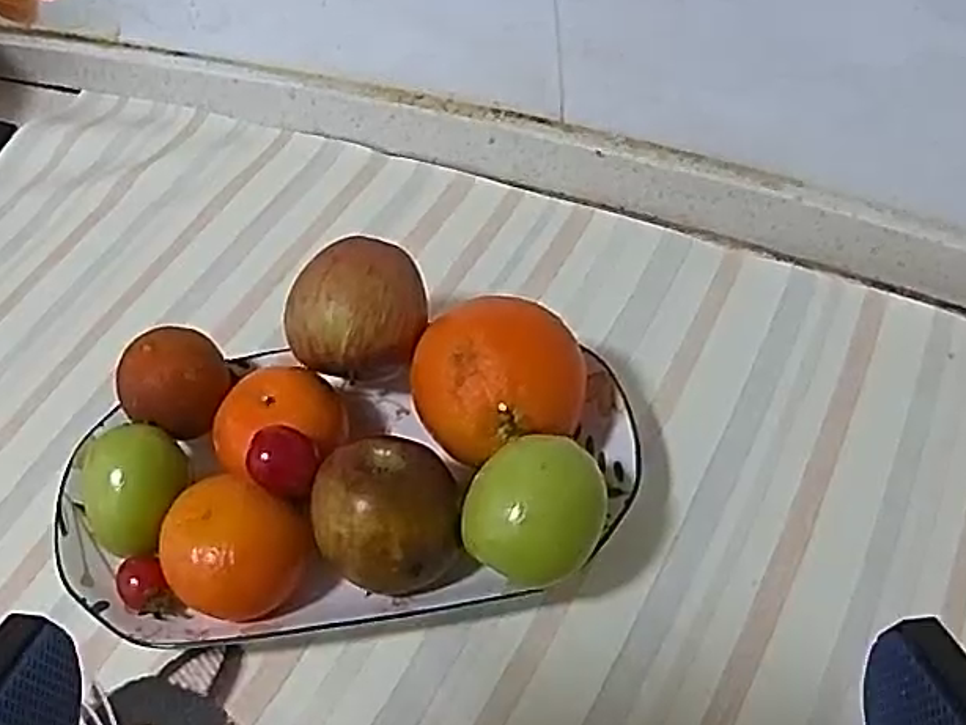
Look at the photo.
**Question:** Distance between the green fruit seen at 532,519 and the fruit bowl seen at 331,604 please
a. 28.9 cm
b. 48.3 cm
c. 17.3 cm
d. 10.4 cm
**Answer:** d

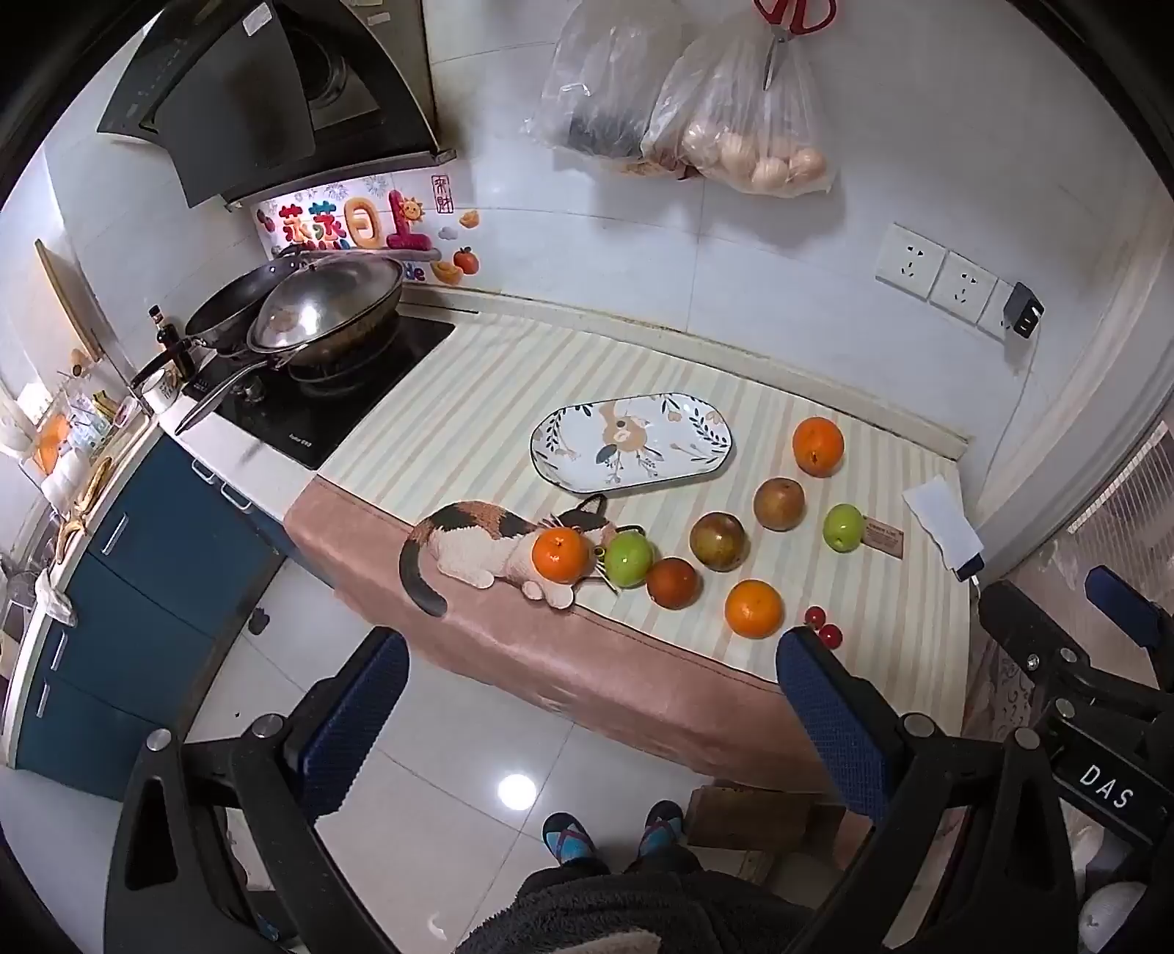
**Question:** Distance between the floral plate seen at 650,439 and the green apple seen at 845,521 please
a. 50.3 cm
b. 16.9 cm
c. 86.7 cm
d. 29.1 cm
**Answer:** d

